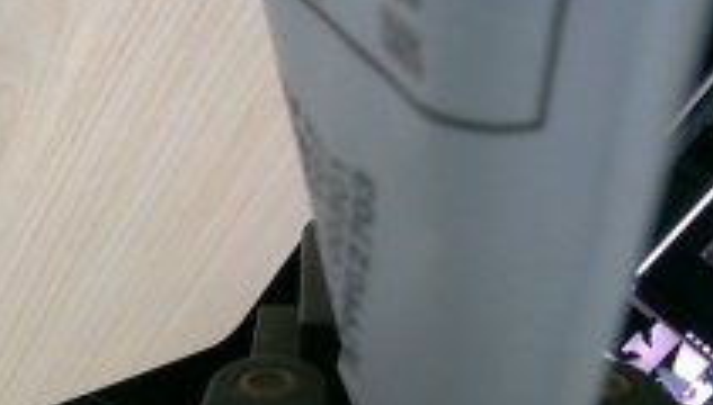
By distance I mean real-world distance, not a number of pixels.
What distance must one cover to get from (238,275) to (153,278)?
0.110 meters

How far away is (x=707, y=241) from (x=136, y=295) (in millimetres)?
1298

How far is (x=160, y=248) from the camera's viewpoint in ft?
1.378

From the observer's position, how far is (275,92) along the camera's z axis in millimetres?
401

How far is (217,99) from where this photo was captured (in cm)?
36.2

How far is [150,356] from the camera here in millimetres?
517

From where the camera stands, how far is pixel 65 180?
0.311 metres

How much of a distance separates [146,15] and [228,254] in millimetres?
244

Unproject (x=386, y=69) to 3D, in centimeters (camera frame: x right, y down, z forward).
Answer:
(0.2, -0.9, 5.2)

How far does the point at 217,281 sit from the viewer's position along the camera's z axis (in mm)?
521

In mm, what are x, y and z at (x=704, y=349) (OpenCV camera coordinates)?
(693, 294, 1478)

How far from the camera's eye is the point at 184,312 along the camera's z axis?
51.1 cm

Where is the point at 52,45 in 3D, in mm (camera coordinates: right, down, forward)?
(-107, -55, 255)

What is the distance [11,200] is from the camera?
0.292 metres

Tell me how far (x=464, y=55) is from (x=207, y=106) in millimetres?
326

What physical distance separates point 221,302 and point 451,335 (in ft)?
1.679

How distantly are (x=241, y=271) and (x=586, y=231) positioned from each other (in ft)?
1.661

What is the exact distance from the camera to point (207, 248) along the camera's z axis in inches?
18.48
